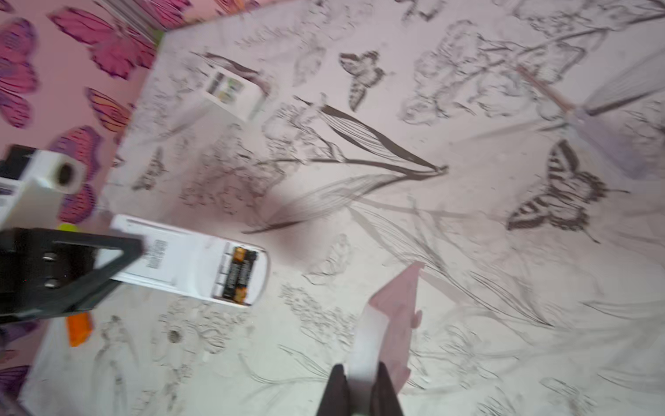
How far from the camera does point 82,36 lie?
25.09 inches

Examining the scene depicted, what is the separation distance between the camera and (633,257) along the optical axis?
0.209m

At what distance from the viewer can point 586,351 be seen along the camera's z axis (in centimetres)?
20.7

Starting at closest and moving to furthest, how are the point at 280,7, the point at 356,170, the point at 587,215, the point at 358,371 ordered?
the point at 358,371
the point at 587,215
the point at 356,170
the point at 280,7

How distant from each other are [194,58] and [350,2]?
335 millimetres

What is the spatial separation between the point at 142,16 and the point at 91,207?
401 millimetres

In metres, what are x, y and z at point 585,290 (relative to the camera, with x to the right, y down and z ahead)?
(0.199, 0.061, 0.217)

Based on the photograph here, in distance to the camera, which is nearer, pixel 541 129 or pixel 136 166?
pixel 541 129

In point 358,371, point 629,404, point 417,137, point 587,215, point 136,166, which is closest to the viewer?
point 358,371

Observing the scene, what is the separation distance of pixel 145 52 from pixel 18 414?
0.692m

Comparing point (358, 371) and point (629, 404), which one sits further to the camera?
point (629, 404)

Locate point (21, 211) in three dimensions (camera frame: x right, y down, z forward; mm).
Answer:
(-265, 3, 278)

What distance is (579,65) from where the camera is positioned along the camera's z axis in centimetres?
26.5

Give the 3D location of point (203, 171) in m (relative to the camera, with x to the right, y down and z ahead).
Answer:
(-0.201, -0.053, 0.490)

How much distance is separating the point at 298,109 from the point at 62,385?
54.7 centimetres

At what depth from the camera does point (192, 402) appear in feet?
1.216

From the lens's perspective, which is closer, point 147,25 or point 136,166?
point 136,166

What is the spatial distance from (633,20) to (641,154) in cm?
12.7

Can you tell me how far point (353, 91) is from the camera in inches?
15.37

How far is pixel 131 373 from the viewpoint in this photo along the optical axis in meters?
0.436

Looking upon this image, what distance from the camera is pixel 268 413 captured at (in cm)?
31.9

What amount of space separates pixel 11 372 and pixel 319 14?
803 mm

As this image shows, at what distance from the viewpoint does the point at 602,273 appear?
0.215 meters
